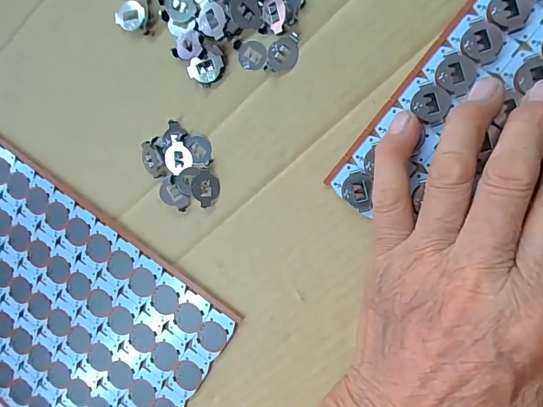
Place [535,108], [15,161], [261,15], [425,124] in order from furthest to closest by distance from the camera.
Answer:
[15,161]
[261,15]
[425,124]
[535,108]

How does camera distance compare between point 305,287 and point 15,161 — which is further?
point 15,161

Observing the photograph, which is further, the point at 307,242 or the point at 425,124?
the point at 307,242

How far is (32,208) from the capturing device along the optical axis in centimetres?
26.6

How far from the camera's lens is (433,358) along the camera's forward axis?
6.43 inches

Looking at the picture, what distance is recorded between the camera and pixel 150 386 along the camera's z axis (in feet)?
0.807

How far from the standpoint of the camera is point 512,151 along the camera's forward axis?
6.33 inches

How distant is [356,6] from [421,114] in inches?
2.64

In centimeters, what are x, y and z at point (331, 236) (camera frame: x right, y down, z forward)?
(3.2, 1.8, 21.7)

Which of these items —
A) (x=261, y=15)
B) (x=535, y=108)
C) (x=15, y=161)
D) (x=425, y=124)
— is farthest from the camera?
(x=15, y=161)

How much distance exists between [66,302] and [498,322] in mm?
244

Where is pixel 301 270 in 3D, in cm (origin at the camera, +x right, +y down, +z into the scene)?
(1.6, 3.7, 22.1)

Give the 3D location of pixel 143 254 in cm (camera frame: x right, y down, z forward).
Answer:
(-7.8, 3.1, 24.3)

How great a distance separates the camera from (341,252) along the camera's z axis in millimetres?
215

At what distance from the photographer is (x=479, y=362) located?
15.3 centimetres

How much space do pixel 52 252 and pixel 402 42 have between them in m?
0.243

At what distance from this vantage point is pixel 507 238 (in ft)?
0.511

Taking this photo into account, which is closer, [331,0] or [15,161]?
[331,0]

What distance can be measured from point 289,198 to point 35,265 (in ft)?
0.583

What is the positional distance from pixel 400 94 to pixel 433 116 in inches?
0.79

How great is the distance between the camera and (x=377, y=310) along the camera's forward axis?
0.185 meters

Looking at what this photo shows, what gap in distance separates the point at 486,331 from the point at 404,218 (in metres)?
0.056

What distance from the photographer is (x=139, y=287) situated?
24.6 cm
